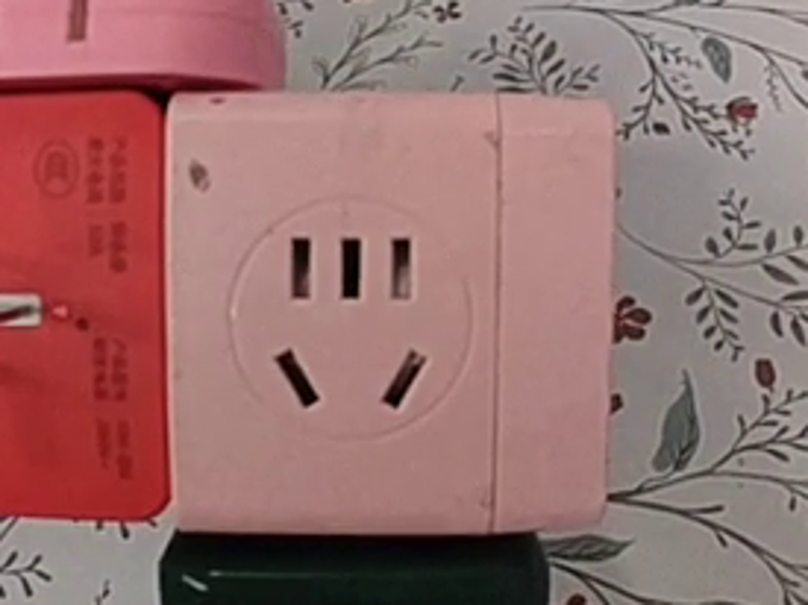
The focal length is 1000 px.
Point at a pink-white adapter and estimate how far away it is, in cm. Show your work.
Pixel: (386, 256)
Edge pixels: (168, 314), (606, 314)
Size in pixels = 606 - 168 = 438 px
Physical size ≈ 5.6 cm
Depth = focal length × physical size / size in pixels = 1000 × 5.6 / 438 = 12.8 cm
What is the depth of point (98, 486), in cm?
13.2
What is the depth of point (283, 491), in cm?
12.9
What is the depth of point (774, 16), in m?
0.359
